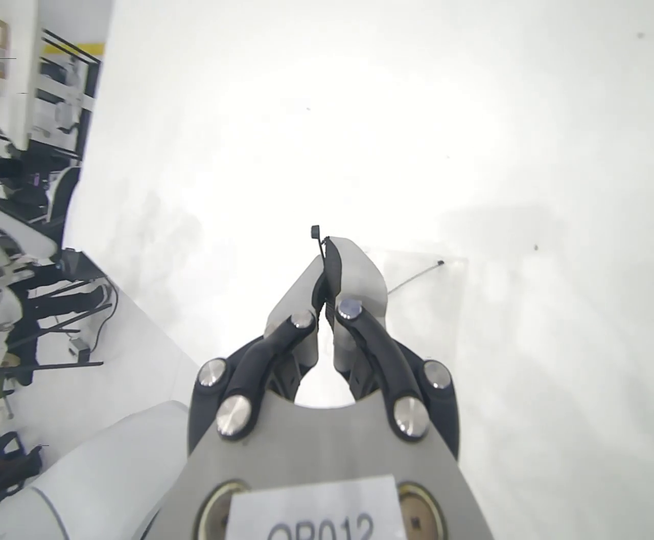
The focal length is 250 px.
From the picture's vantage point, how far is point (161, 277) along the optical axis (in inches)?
14.43

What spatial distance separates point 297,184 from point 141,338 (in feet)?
6.876

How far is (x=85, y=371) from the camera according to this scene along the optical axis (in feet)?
6.779

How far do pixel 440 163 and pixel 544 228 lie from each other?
8.8 cm

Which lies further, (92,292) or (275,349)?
(92,292)

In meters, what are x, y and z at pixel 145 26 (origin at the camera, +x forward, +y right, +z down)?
(0.393, -0.325, -0.406)

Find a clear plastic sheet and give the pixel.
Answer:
[452, 279]

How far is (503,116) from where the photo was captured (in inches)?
6.78

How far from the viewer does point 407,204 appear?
0.665 ft

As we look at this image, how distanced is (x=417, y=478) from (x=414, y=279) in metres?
0.163

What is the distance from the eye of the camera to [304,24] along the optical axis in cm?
24.9

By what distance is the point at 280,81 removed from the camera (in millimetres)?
264

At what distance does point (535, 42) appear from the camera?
0.163 meters

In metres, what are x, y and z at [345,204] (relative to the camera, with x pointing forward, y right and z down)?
(0.228, 0.015, -0.054)

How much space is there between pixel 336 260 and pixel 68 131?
3125mm

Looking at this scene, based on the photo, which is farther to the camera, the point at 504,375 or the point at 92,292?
the point at 92,292

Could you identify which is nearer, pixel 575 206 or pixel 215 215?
pixel 575 206

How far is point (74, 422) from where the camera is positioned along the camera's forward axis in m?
2.175
